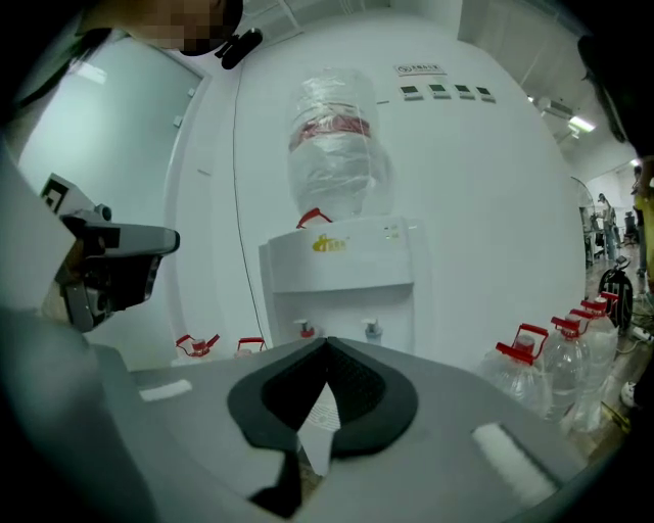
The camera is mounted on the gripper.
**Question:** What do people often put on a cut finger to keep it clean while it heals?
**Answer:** A sticking plaster

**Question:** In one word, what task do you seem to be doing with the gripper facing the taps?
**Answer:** Dispensing

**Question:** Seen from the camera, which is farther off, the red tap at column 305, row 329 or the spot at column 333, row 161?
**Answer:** spot at column 333, row 161

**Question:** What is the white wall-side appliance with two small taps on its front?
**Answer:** It is a water dispenser.

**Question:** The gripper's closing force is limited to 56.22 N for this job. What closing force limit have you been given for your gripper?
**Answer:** My gripper's closing force is limited to 56.22 N.

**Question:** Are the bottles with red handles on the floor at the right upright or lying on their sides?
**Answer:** Upright

